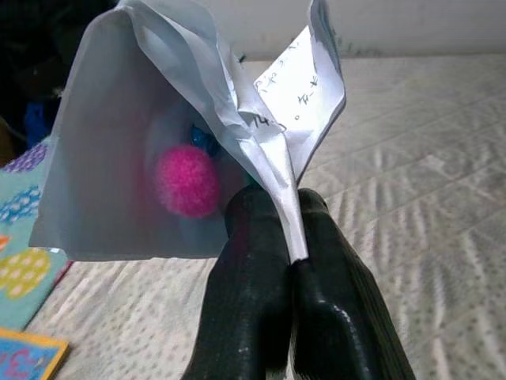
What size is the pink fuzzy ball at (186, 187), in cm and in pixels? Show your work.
Real size ≈ 2.2 cm
Edge pixels: (186, 146), (186, 216)
Size in pixels = 216 − 146 = 70 px
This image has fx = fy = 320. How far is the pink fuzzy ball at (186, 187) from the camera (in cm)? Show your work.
Distance = focal length × real size / size in pixels = 320 × 2.2 / 70 = 10.1 cm
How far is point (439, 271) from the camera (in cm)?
47.3
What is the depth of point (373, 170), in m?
0.672
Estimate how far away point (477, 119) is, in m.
0.769
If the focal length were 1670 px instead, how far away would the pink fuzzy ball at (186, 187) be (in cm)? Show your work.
Distance = focal length × real size / size in pixels = 1670 × 2.2 / 70 = 52.5 cm
